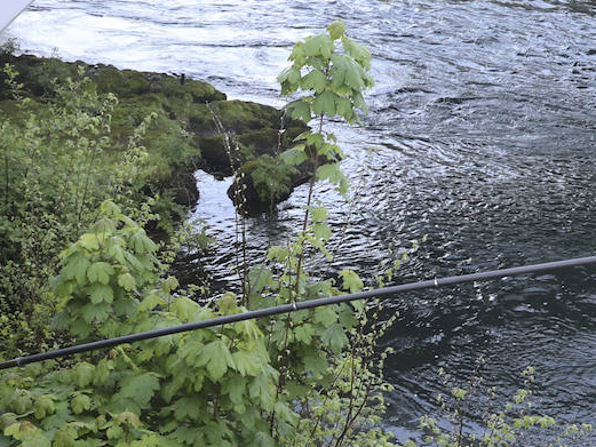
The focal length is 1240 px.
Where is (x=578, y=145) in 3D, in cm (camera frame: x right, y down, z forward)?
(310, -86, 1367)

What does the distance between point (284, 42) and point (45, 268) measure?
9.65 m

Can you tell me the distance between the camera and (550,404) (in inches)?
350

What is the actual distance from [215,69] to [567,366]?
769cm

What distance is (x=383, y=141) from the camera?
1366cm

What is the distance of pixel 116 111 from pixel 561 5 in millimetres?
9020

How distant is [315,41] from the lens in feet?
17.9

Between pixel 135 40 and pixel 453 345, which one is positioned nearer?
pixel 453 345

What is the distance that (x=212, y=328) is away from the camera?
205 inches

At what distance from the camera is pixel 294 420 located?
577cm

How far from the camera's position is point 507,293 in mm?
10554

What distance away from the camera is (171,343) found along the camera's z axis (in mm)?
5287

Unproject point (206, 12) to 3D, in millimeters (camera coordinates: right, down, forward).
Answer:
(-1378, -3187, 18523)

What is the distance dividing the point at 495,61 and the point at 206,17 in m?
4.45

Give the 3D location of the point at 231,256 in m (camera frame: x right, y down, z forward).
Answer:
(-0.58, 0.29, 10.87)

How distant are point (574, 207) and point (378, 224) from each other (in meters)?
1.99

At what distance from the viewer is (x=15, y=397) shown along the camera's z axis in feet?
17.8

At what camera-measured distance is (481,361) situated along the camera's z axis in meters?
8.72

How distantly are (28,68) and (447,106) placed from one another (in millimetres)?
4962
